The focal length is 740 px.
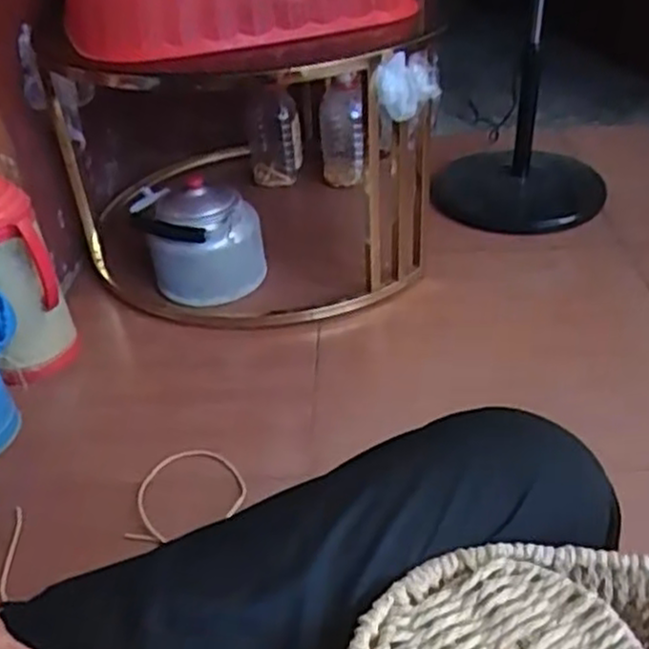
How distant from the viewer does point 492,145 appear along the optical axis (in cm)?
191.2

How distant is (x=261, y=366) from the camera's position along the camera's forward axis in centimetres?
125.6

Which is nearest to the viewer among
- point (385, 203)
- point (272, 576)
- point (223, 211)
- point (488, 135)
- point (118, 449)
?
point (272, 576)

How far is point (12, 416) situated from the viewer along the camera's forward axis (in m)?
1.117

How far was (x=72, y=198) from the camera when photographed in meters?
1.430

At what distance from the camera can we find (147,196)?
4.636 ft

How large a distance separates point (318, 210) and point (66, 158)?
55.0 cm

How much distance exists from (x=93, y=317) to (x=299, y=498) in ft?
3.516

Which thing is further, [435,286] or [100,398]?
[435,286]

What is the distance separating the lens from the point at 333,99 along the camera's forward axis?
1.700 meters

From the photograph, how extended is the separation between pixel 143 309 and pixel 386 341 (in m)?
0.454

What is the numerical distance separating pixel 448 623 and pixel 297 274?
116.2 cm

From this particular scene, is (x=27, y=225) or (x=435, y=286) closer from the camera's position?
(x=27, y=225)

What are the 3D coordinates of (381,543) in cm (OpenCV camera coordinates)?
(2.7, 10.5, 35.5)

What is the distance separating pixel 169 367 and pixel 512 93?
4.328 ft

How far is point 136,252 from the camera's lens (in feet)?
4.499

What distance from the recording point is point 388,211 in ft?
5.158

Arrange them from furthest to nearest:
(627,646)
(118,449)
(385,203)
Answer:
1. (385,203)
2. (118,449)
3. (627,646)

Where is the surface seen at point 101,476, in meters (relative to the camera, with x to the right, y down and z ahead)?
(-0.318, 0.217, 1.064)

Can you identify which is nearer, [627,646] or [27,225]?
[627,646]

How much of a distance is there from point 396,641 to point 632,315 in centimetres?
101.0

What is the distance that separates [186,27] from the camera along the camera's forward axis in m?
1.118

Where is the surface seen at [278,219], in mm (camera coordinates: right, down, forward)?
(-104, -235, 1664)
